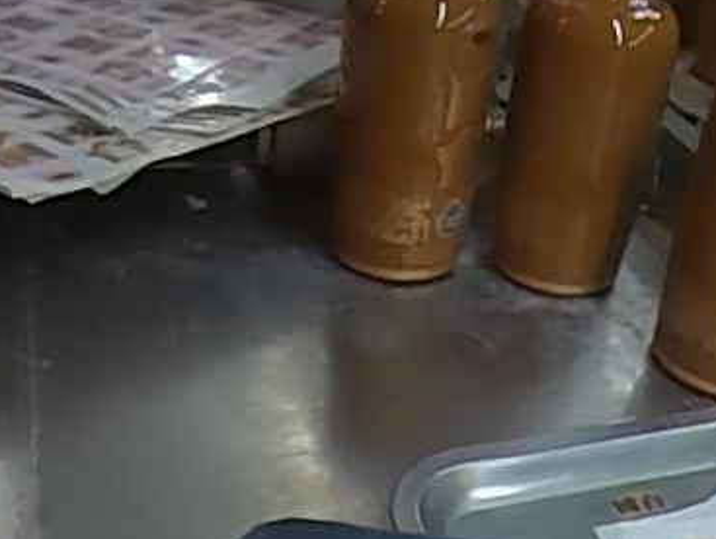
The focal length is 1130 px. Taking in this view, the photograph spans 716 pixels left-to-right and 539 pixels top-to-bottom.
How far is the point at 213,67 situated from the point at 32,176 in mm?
205

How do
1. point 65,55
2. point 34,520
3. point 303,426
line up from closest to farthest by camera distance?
point 34,520
point 303,426
point 65,55

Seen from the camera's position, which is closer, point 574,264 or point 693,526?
point 693,526

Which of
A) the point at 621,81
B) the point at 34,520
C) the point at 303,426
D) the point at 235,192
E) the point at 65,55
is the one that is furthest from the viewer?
the point at 235,192

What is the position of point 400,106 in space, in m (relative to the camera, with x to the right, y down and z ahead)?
(0.026, -0.098, 0.677)

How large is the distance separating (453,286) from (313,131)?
0.146 meters

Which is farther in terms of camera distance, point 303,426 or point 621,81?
point 621,81

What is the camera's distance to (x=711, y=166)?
0.562 m

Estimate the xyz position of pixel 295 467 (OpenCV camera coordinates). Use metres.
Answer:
(-0.028, 0.088, 0.498)

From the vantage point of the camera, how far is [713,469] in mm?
517

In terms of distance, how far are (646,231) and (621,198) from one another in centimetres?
3.4

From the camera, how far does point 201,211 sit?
0.729 metres

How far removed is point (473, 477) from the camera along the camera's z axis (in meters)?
0.478

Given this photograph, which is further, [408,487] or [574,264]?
[574,264]

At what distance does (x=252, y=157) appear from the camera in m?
0.758

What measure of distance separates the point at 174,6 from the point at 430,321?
347 millimetres

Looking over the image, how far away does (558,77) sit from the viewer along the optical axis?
2.100 feet

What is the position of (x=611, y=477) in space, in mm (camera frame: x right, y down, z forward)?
(114, 93, 497)

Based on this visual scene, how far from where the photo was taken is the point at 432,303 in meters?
0.628

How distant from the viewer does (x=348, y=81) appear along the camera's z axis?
706mm

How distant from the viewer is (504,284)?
0.651 meters

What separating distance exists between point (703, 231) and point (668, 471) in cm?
13.0

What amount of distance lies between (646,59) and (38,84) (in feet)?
1.122
